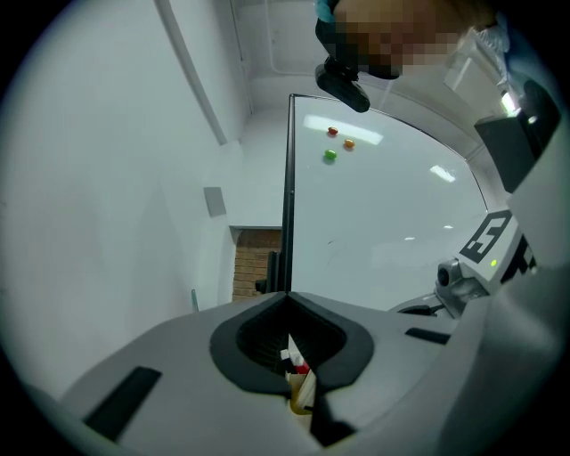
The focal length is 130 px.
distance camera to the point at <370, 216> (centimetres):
24.0
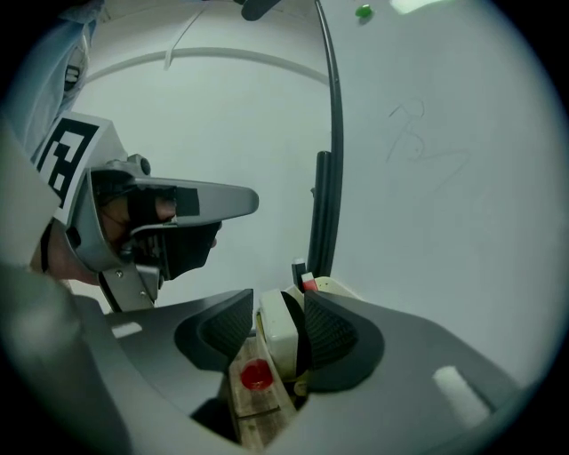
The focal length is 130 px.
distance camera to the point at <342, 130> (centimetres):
14.2
